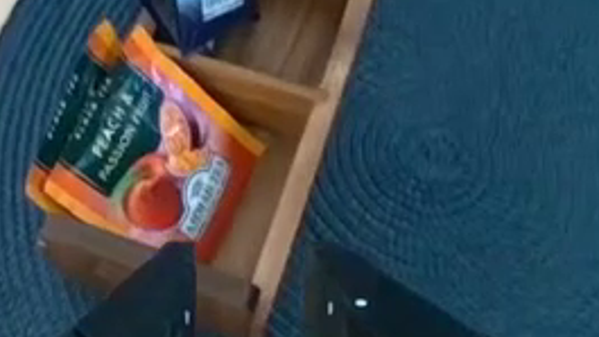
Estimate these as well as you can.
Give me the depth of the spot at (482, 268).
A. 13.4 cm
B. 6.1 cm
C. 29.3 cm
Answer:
C
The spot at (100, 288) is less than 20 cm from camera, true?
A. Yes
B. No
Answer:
B
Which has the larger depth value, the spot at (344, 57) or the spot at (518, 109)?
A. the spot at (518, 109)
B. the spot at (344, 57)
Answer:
A
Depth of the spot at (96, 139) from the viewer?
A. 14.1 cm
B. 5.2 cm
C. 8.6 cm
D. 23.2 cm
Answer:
D
